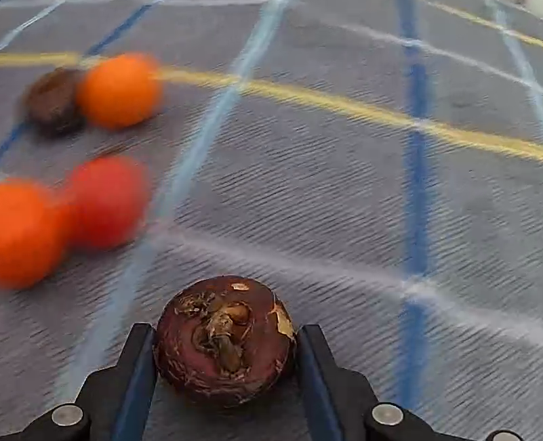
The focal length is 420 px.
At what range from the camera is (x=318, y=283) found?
0.498ft

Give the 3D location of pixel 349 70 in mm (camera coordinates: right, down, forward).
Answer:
(50, -92, 243)

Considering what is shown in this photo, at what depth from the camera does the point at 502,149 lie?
20.6cm

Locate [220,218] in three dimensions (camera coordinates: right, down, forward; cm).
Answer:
(-2.1, -0.1, 16.8)

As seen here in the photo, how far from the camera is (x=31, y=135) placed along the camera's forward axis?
0.638 feet

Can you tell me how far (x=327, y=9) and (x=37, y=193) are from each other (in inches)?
10.50

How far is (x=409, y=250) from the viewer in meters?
0.163

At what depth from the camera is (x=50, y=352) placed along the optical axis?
127mm

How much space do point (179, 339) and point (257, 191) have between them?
0.088 m

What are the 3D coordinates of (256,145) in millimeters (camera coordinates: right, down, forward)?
(-7, -35, 196)

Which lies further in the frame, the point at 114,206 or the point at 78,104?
the point at 78,104

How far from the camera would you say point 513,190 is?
189mm

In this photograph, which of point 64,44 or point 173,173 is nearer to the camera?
point 173,173

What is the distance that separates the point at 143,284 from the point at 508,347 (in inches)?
5.63

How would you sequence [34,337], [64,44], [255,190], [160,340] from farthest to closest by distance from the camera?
1. [64,44]
2. [255,190]
3. [34,337]
4. [160,340]

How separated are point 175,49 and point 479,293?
0.225 meters

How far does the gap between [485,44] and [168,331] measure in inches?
13.26

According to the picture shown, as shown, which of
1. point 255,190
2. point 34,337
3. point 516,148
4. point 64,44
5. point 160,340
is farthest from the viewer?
point 64,44

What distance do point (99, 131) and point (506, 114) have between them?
0.800 feet

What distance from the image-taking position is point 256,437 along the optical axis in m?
0.116

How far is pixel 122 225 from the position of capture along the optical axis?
0.145m

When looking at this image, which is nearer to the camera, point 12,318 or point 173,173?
point 12,318

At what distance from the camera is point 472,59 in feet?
0.904
